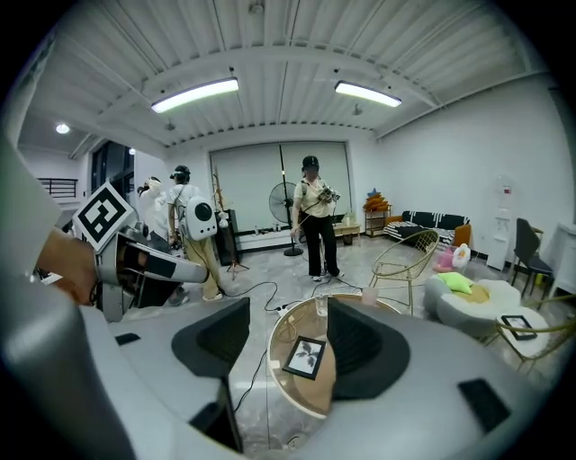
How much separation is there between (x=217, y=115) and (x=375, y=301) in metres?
3.25

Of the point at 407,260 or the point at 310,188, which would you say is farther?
the point at 407,260

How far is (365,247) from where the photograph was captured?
8.084 feet

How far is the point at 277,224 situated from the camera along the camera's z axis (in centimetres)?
317.5

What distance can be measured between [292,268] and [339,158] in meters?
2.91

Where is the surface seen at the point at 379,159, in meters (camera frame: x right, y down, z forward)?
(2.440, -2.004, 2.945)

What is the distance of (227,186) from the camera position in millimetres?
2891

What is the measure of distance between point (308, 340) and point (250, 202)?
9.741ft

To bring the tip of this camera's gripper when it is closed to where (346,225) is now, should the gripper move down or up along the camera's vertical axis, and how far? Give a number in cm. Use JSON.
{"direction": "up", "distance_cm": 24.6}

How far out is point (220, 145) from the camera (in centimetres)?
252.2

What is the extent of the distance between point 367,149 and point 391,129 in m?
0.77

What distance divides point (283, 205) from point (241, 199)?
3.724 ft

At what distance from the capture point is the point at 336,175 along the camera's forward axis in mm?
3127

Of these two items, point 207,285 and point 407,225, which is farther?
point 407,225

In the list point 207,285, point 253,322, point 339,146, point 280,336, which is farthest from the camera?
point 339,146

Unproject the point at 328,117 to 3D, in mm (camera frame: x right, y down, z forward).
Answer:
(895, -2539, 2331)

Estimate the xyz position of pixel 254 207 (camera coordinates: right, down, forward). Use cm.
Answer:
(-76.2, -63.6, 304.5)

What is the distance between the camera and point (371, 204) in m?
2.92

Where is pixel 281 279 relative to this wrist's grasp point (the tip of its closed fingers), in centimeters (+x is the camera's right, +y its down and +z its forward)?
(-7.4, 54.4, 163.9)

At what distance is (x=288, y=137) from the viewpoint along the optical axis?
2.64 meters

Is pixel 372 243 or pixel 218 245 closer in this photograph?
pixel 218 245

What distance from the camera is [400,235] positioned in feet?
7.43

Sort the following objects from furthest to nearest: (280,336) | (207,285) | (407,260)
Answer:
(407,260) > (207,285) > (280,336)

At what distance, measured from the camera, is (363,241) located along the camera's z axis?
9.357ft

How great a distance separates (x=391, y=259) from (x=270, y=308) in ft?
6.29

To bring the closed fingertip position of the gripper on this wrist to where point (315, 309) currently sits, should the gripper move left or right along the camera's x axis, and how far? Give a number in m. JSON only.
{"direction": "right", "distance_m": 0.153}

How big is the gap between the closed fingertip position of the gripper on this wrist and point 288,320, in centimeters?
59.9
